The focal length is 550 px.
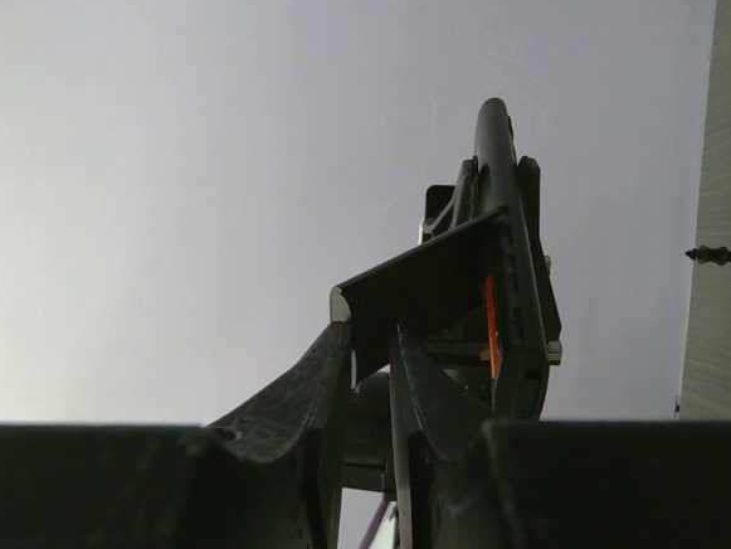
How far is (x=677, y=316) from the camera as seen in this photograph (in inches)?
26.07

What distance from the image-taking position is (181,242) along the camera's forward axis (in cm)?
72.6

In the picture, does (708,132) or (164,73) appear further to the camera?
(164,73)

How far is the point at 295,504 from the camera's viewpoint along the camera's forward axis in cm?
6.4

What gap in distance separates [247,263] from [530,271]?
60.1cm

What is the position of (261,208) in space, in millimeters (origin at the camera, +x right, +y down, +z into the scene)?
(-135, -86, 712)

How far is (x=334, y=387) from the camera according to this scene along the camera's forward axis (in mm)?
103

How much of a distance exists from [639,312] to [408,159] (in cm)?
34.9

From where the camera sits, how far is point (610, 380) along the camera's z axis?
0.676 meters

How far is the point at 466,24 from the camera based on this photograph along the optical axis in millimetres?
679

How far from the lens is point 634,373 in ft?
2.208

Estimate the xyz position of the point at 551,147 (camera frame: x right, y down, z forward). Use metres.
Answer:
(0.233, -0.158, 0.673)

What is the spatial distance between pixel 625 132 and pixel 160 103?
1.955ft

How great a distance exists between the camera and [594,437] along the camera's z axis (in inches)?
1.33

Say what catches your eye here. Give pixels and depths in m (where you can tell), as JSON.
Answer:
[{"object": "thin flat black panel", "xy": [423, 290], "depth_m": 0.161}, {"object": "thin orange battery", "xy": [490, 317]}]

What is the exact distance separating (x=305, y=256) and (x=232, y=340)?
0.149 metres

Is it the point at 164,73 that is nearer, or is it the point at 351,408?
the point at 351,408

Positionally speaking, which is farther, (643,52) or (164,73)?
(164,73)
